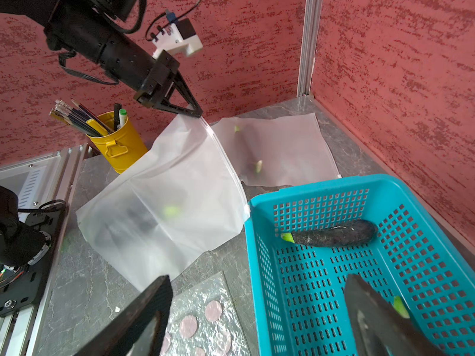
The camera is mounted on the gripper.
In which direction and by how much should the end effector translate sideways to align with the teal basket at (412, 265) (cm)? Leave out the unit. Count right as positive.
23.2
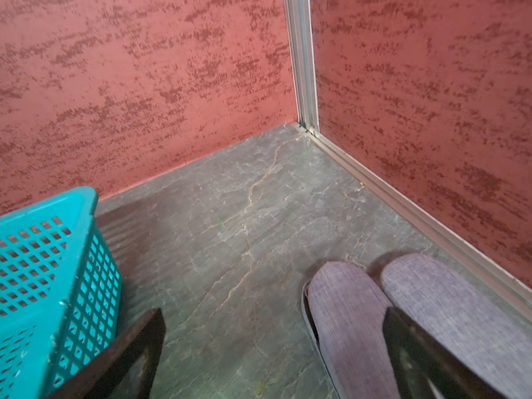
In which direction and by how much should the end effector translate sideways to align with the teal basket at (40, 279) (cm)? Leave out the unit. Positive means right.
-26.1
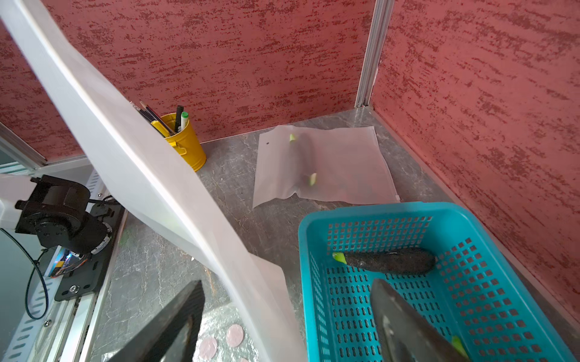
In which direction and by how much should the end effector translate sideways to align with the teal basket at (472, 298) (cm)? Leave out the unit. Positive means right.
26.2
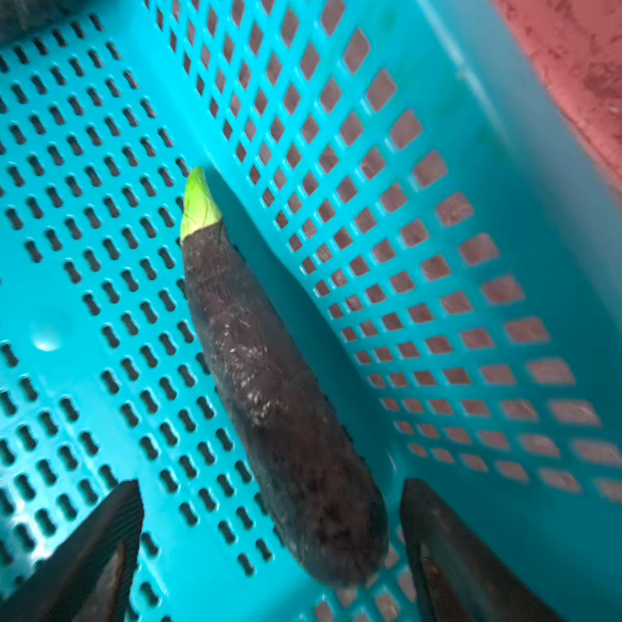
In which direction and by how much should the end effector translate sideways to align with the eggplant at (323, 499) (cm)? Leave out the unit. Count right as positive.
1.7
